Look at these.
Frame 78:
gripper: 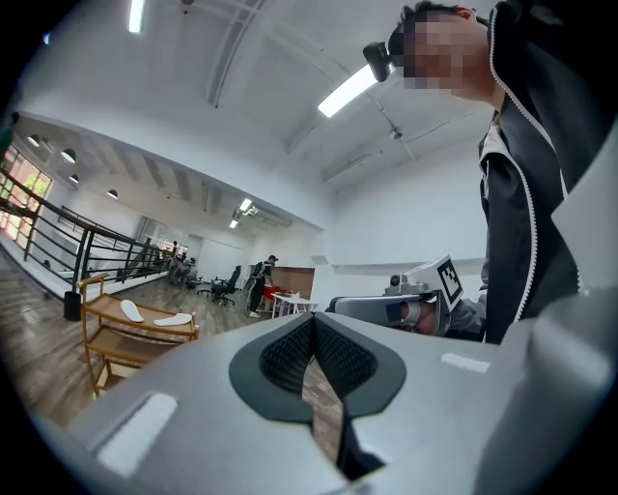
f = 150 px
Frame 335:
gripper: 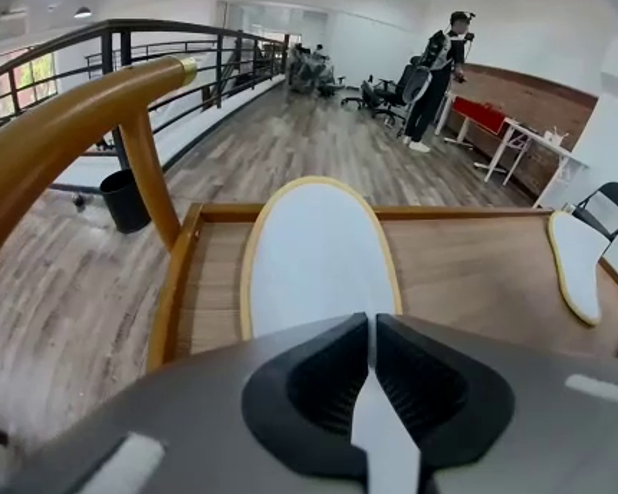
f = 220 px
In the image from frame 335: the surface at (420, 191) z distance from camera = 5.1 feet.
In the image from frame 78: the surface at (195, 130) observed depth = 4.8 feet.
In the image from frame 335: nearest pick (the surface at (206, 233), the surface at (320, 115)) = The surface at (206, 233).
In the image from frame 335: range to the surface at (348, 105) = 11.3 feet.
